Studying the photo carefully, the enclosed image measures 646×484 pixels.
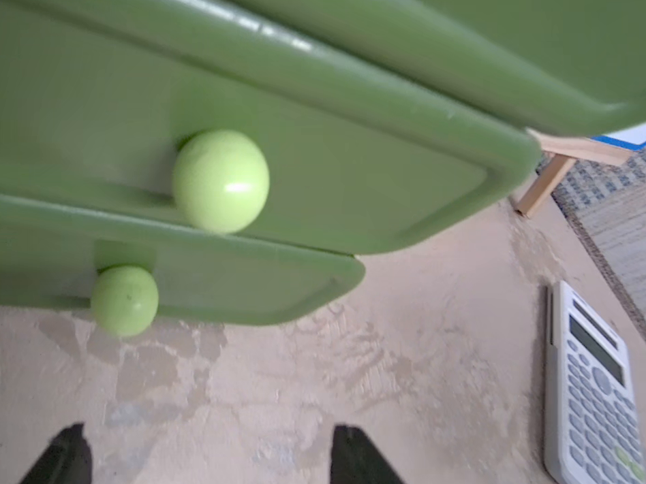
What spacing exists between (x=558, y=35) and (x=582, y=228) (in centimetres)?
58.0

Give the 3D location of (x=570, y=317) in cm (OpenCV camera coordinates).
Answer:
(18.5, 5.2, 42.3)

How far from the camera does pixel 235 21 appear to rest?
76mm

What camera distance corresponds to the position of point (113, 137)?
94 millimetres

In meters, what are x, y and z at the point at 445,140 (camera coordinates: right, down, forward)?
(0.028, -0.024, 0.121)

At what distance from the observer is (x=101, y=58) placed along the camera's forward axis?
7.5 centimetres

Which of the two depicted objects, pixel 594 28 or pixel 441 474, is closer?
pixel 594 28

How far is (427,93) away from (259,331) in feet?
0.518

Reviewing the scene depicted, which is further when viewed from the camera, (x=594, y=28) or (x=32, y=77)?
(x=594, y=28)

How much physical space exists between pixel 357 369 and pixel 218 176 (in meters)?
0.191

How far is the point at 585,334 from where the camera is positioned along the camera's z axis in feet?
1.388

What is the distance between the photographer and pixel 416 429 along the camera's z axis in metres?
0.278

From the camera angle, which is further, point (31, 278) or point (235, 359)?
point (235, 359)

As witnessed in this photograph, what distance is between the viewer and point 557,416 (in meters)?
0.350

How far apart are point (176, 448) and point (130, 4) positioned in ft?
0.549

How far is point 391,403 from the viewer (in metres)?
0.274

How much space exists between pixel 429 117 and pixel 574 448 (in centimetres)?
29.6

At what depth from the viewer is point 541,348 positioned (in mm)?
400

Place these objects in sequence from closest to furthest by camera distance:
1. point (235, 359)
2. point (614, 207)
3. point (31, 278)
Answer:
point (31, 278), point (235, 359), point (614, 207)

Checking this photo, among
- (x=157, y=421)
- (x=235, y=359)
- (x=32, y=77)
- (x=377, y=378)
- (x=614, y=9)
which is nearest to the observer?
(x=32, y=77)

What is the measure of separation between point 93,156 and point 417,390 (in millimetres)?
240

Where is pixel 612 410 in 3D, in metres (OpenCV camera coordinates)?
(0.193, 0.107, 0.392)

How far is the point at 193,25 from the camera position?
0.240 feet
